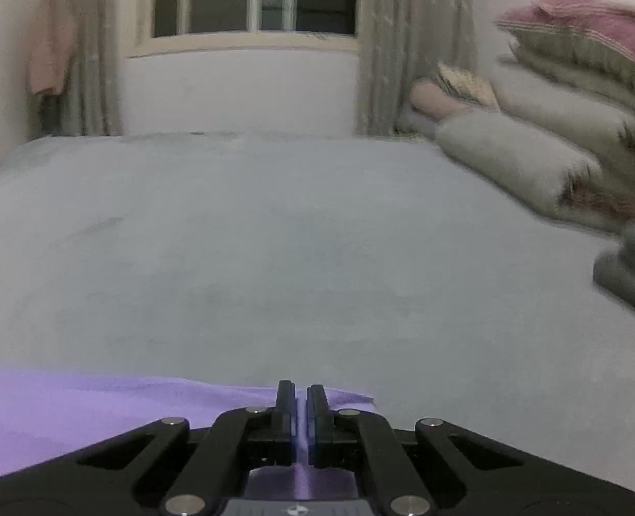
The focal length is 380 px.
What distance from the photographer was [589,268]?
39.9 centimetres

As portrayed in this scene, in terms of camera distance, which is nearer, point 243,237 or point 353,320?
point 353,320

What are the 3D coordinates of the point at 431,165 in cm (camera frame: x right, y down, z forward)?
(26.4, -21.9, 84.8)

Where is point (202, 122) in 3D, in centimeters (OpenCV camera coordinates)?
(-68.4, -84.2, 216.4)

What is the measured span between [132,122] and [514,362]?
2437 millimetres

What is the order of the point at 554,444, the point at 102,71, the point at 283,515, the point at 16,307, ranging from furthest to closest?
the point at 102,71 > the point at 16,307 > the point at 554,444 > the point at 283,515

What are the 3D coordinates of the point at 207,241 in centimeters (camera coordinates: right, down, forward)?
(-10.7, -1.7, 36.2)

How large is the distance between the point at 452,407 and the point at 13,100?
100.36 inches

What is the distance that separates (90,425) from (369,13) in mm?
2388

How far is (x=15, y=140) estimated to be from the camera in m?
1.67

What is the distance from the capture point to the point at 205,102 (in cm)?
212.5

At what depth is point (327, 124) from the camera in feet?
7.47

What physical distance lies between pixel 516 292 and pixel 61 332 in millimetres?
369

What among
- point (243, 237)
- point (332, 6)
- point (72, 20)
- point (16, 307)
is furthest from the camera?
point (332, 6)

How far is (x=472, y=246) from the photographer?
408 millimetres

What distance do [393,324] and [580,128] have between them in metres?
0.61

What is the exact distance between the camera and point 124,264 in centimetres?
30.6

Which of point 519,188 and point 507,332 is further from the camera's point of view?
point 519,188

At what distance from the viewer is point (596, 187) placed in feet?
1.78

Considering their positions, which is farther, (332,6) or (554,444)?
(332,6)

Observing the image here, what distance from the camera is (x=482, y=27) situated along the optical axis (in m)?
1.95

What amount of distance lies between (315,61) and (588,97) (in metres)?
1.83

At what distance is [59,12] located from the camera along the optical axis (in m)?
1.46
